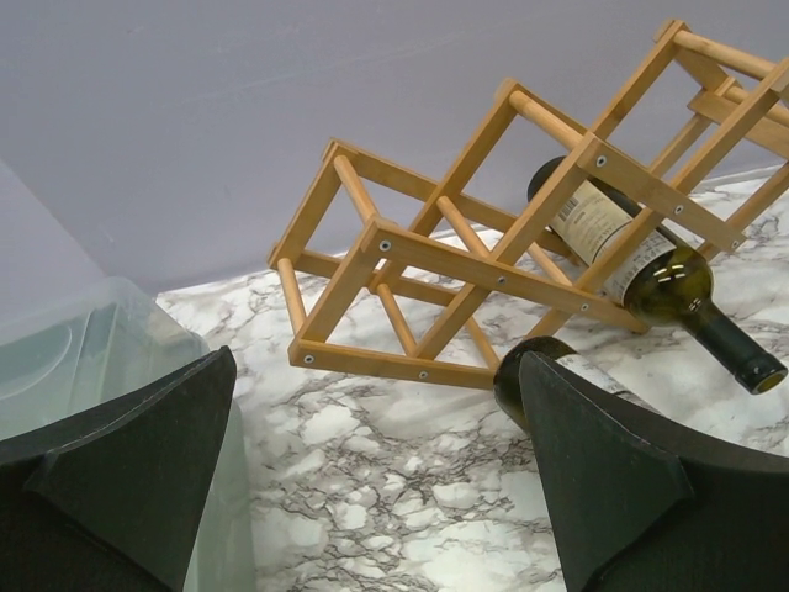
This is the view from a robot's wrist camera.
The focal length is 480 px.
Would pushing the bottle at (661, 283) toward the gripper mean moving it leftward in the camera's view?
yes
After the wrist spins the camera 180 degrees about its viewing axis, where does the wine rack at (752, 116) appear, left or right?
left
